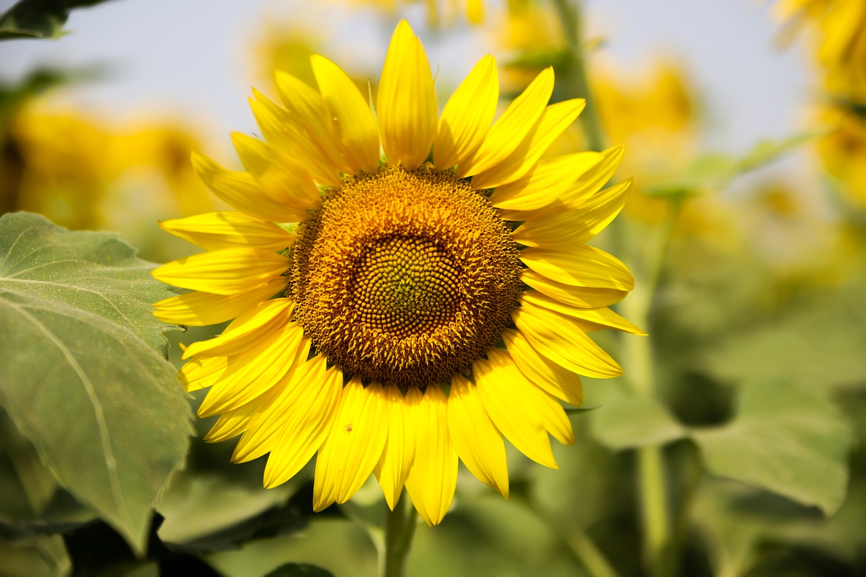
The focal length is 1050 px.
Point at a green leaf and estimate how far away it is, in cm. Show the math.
Location: (784, 444)
Endpoints: (693, 432), (846, 465)
Span in pixels = sqrt((846 - 693)**2 + (465 - 432)**2) = 157 px
Real span ~ 11.0 cm
Distance from the camera = focal length * real span / span in pixels = 1050 * 11.0 / 157 = 73.6 cm
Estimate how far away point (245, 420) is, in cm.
63.1
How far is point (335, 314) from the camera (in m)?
0.650
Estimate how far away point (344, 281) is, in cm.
64.9
